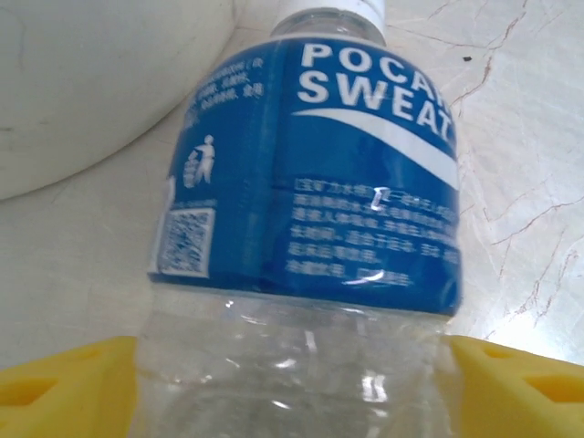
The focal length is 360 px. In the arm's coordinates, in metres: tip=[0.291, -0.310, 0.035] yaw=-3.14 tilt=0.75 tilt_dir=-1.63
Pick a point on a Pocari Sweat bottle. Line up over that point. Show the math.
Pocari Sweat bottle: pixel (310, 219)
Spot straight below the gripper: (286, 351)
Offset right in the image ≈ 0.001 m
Offset up in the image ≈ 0.023 m
Image right, in the arm's axes = (cos(yaw), sin(yaw)) = (cos(-3.14), sin(-3.14)) = (-1.000, -0.002)
Image up, in the arm's axes = (-sin(yaw), cos(yaw)) = (0.002, -1.000)
Move = offset right · image right + offset up · image up = 0.001 · (-1.000, -0.002) + 0.023 · (0.002, -1.000) = (-0.001, -0.023) m
New position = tip + move = (0.291, -0.310) + (-0.001, -0.023) = (0.290, -0.333) m
Length of the move = √((-0.001)² + (-0.023)²) = 0.023 m
Lined up to begin with (within 0.02 m)? 0.023 ≥ 0.02, so no
